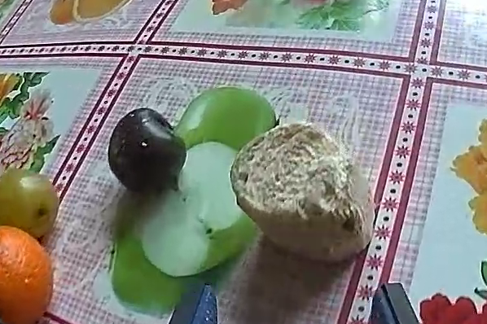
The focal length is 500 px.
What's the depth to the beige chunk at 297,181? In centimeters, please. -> Looks like 12.8 cm.
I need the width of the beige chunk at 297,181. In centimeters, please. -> The beige chunk at 297,181: about 3.0 cm.
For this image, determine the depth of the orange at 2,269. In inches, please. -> Maybe 5.2 in.
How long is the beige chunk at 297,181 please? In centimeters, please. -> It's about 4.2 cm long.
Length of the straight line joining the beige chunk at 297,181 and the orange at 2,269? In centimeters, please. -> Looks like 9.4 cm.
